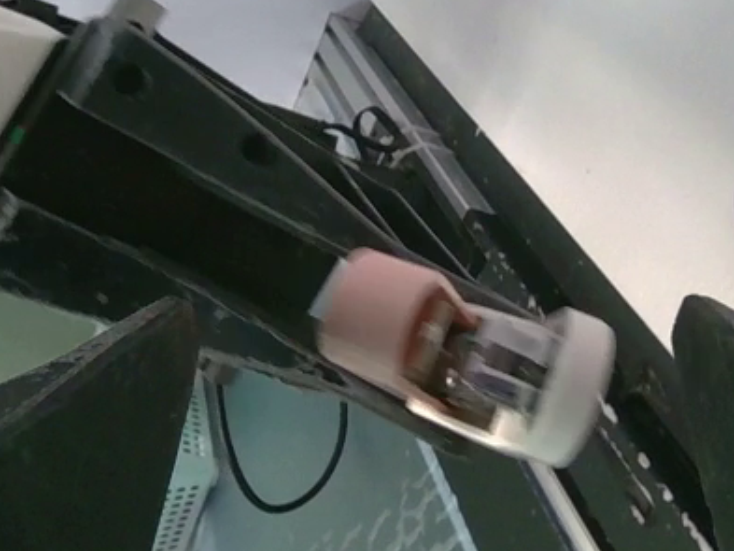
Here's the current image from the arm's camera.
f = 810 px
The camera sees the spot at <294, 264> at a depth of 19.7 centimetres.
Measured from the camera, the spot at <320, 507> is 60.8 centimetres away.
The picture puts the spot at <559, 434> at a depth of 14.2 centimetres.
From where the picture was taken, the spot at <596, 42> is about 41.3 centimetres away.
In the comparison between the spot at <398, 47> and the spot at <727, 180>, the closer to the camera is the spot at <727, 180>.
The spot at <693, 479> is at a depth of 31.9 centimetres.
